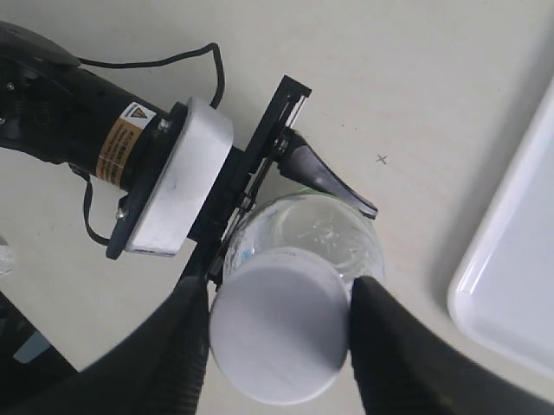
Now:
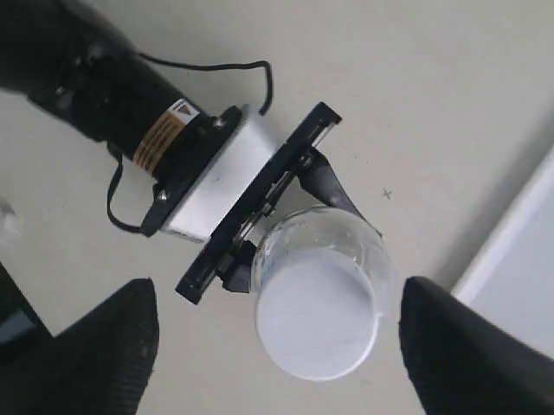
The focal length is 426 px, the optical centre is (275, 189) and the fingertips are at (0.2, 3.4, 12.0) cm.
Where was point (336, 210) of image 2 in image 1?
[311, 198]
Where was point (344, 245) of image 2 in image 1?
[316, 236]
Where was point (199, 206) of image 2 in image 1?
[161, 218]
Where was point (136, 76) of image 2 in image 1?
[78, 89]
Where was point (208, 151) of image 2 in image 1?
[159, 158]
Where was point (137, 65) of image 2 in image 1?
[76, 77]
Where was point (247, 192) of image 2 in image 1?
[212, 193]
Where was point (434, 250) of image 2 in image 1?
[441, 210]
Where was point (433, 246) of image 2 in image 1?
[439, 207]
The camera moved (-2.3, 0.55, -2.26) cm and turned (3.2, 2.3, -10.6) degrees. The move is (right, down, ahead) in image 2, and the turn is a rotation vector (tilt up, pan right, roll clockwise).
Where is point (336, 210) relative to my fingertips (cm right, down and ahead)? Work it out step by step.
Same point in image 1: (311, 198)
Lens distortion: small
With the camera's turn undone = (311, 198) rotated by (-3.2, -2.3, 10.6) degrees = (290, 227)
Disparity in x = 290 − 336 = -46 px
Pixels from centre = 290 − 275 = 15 px
Depth = (focal length × move right − pixels from centre × move ahead) ÷ disparity = (426 × (-2.3) − 15 × (-2.26)) ÷ (-46) = (-979.8 − (-33.9)) ÷ (-46) = -945.9 ÷ (-46) = 20.6 cm
Right of the camera = (x − centre x) × depth ÷ focal length = (336 − 275) × 20.6 ÷ 426 = 2.9 cm
Down from the camera = (y − centre y) × depth ÷ focal length = (210 − 189) × 20.6 ÷ 426 = 1.0 cm
From the fingertips = (right, down, depth) − fingertips = (2.9, 1.0, 20.6) − (0.2, 3.4, 12.0) = (2.7, -2.4, 8.6) cm
Between the fingers? no
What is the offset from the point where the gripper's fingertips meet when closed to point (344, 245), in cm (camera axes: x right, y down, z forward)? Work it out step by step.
Same point in image 1: (316, 236)
Lens distortion: small
With the camera's turn undone = (316, 236) rotated by (-3.2, -2.3, 10.6) degrees = (288, 265)
Disparity in x = 288 − 344 = -56 px
Pixels from centre = 288 − 275 = 13 px
Depth = (focal length × move right − pixels from centre × move ahead) ÷ disparity = (426 × (-2.3) − 13 × (-2.26)) ÷ (-56) = (-979.8 − (-29.38)) ÷ (-56) = -950.42 ÷ (-56) = 17.0 cm
Right of the camera = (x − centre x) × depth ÷ focal length = (344 − 275) × 17.0 ÷ 426 = 2.8 cm
Down from the camera = (y − centre y) × depth ÷ focal length = (245 − 189) × 17.0 ÷ 426 = 2.2 cm
From the fingertips = (right, down, depth) − fingertips = (2.8, 2.2, 17.0) − (0.2, 3.4, 12.0) = (2.6, -1.2, 5.0) cm
Between the fingers? no
